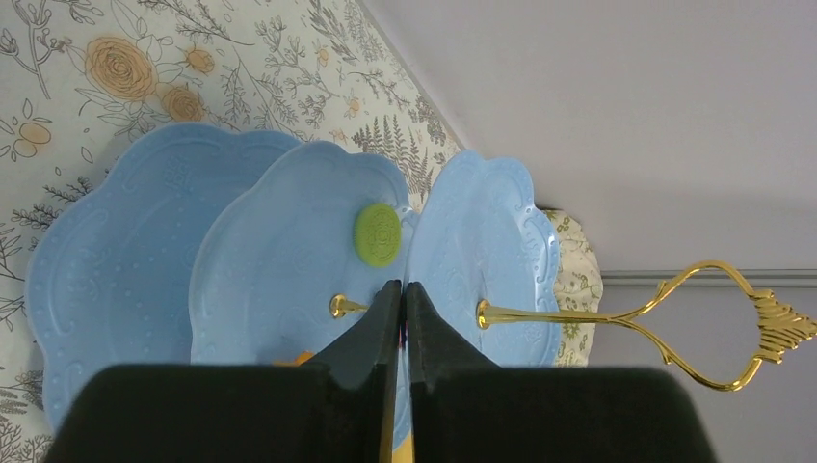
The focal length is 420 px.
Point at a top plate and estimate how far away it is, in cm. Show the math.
Pixel: (115, 255)
Opposite edges: (51, 425), (203, 125)
Span in the image = √((203 - 51)² + (425 - 125)²) = 336 px
Real span ≈ 19.3 cm
Depth = focal length × real span / span in the image = 420 × 19.3 / 336 = 24.1 cm
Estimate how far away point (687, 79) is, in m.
0.468
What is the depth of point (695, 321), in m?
0.822
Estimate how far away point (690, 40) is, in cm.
42.8
